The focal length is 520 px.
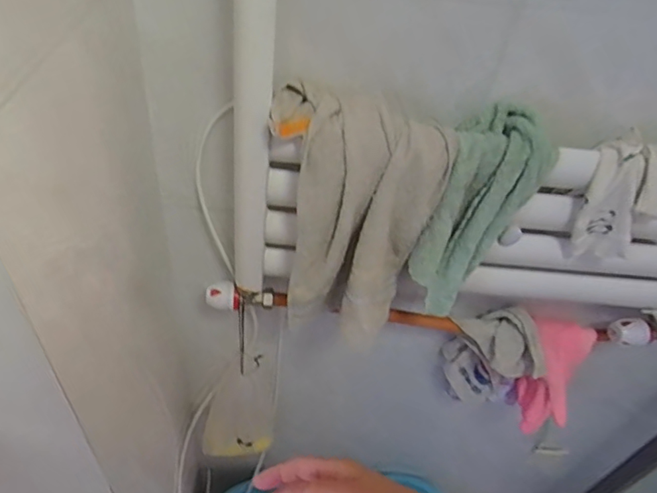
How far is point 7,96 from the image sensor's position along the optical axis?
30.2 cm

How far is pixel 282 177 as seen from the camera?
584 mm

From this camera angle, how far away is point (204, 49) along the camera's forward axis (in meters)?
0.531

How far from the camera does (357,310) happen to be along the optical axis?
60.6 cm

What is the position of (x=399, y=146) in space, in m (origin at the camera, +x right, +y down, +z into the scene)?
(0.072, -0.104, 0.535)

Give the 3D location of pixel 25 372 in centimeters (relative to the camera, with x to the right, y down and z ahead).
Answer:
(-27.2, 11.3, 45.2)

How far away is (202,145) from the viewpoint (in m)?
0.610

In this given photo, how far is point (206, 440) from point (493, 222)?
0.727 metres

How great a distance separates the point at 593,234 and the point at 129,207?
54.4 centimetres

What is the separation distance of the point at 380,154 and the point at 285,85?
120mm

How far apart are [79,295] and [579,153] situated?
52.6 cm

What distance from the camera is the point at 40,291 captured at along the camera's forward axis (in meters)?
0.371

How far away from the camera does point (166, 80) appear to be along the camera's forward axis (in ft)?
1.802

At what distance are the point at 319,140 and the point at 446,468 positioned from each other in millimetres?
1042

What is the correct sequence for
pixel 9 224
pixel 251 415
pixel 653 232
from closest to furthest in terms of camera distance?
pixel 9 224 → pixel 653 232 → pixel 251 415

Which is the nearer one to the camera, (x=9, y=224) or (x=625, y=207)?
(x=9, y=224)

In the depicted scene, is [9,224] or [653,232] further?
[653,232]

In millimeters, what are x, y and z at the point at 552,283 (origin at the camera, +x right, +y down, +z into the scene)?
(307, 51, 732)

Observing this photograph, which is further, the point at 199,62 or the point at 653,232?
the point at 653,232

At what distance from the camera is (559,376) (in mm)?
806

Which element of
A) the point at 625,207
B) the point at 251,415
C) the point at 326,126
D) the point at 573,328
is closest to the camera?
the point at 326,126

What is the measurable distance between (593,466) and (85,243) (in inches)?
49.29

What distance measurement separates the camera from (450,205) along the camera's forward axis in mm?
568
